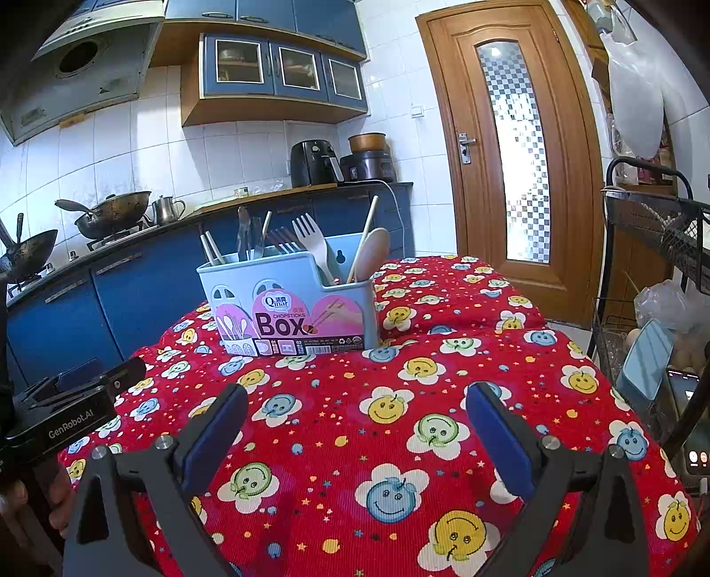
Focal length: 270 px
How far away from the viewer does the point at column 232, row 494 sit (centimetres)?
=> 12.7 centimetres
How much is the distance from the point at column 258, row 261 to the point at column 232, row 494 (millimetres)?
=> 198 millimetres
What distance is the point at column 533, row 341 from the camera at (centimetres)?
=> 22.4 centimetres
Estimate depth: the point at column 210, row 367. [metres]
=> 0.275 metres
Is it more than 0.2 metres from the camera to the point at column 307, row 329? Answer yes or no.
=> Yes
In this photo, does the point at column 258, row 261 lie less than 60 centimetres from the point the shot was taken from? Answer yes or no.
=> Yes
